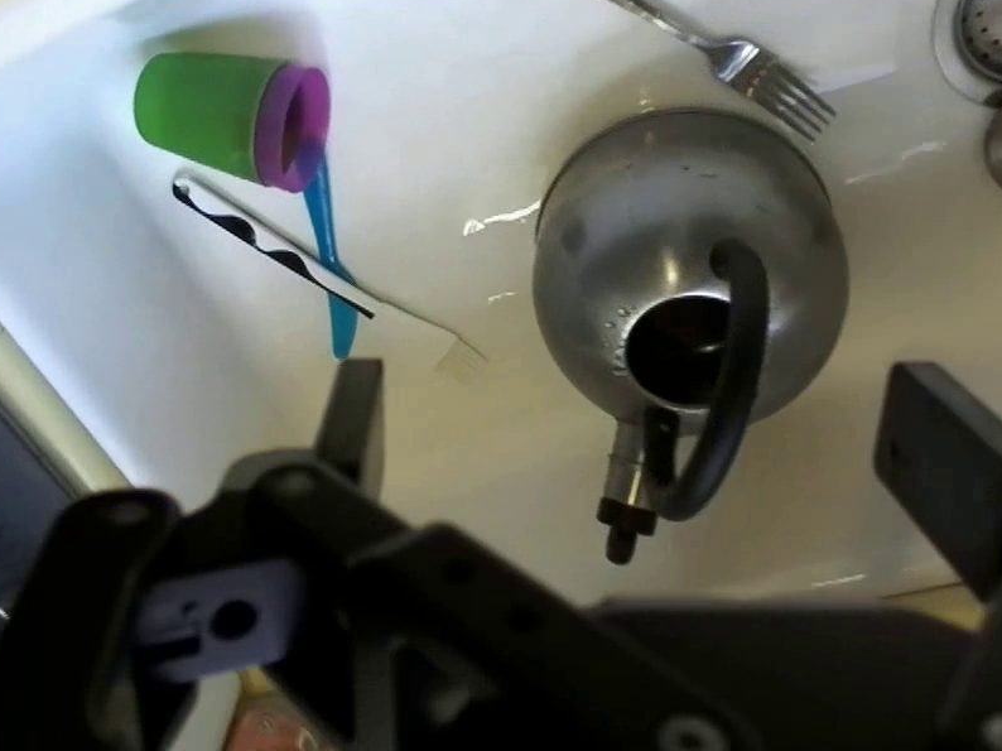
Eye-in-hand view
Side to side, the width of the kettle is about 17.0 centimetres.
